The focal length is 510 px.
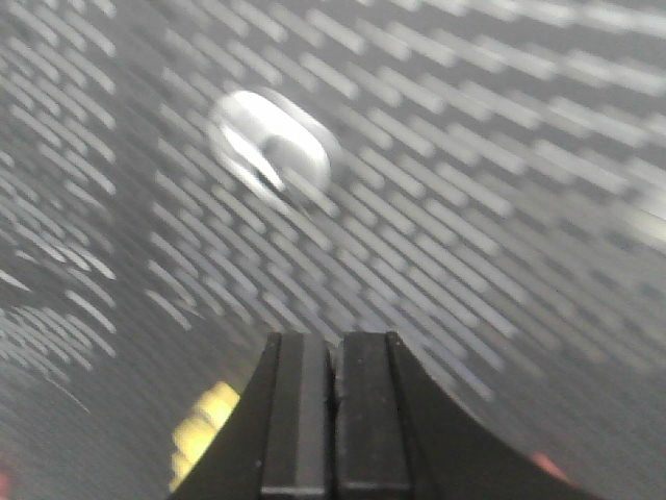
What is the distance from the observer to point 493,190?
205mm

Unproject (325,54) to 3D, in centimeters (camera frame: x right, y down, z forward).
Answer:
(-0.3, -7.2, 20.5)

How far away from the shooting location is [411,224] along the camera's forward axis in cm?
22.0

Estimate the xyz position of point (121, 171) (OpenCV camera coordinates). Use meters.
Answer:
(-0.103, -0.031, 0.254)

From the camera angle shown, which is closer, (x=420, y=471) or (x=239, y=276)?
(x=420, y=471)

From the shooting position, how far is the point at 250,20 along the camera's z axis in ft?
0.69

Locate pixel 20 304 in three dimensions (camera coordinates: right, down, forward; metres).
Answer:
(-0.191, 0.043, 0.317)

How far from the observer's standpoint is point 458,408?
8.1cm

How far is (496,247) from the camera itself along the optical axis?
8.40 inches

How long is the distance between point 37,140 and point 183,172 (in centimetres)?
8.3

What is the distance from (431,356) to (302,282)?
0.07 meters

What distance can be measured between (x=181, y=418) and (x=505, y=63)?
26.1 cm

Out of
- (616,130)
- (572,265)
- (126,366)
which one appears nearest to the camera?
(616,130)

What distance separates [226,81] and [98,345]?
0.18 m

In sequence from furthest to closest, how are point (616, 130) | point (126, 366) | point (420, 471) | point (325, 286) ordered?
point (126, 366), point (325, 286), point (616, 130), point (420, 471)

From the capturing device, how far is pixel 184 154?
239 millimetres

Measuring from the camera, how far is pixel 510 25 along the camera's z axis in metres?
0.18

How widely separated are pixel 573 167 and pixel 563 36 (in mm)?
47

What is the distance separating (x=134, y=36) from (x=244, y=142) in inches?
2.55

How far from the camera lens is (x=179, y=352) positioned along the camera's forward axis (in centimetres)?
29.1

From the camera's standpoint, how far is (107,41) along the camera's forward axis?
229 mm

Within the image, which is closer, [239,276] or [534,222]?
[534,222]

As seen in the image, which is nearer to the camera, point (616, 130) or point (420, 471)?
point (420, 471)
